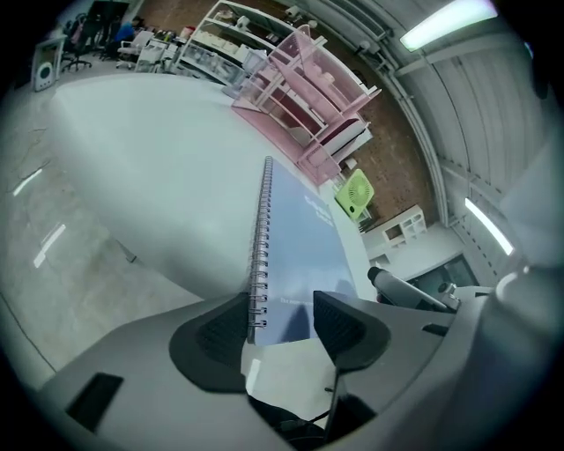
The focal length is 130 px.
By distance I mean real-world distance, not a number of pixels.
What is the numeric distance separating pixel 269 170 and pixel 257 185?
4.6cm

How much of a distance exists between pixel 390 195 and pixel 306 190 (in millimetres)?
3369

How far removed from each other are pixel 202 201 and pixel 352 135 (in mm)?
461

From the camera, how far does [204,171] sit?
0.116 meters

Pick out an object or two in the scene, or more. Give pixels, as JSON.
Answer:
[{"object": "spiral binding", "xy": [257, 282]}]

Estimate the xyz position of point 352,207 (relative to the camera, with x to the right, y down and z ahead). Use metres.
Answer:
(0.268, -0.073, 0.465)

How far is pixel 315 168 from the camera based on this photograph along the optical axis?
0.314 m

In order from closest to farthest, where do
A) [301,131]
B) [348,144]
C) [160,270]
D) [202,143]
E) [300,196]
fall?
[160,270], [202,143], [300,196], [348,144], [301,131]

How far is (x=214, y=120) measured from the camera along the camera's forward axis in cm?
17.9

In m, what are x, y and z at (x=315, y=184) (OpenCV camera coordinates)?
(0.092, -0.114, 0.343)

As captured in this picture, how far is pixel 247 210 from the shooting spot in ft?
0.427

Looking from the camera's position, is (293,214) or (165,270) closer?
(165,270)

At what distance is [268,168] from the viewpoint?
195mm

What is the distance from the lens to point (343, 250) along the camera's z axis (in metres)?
0.234

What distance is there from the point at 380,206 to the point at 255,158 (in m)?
3.490

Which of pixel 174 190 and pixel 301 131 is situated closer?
pixel 174 190

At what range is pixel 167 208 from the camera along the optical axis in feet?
0.256

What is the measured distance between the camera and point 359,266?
0.996ft
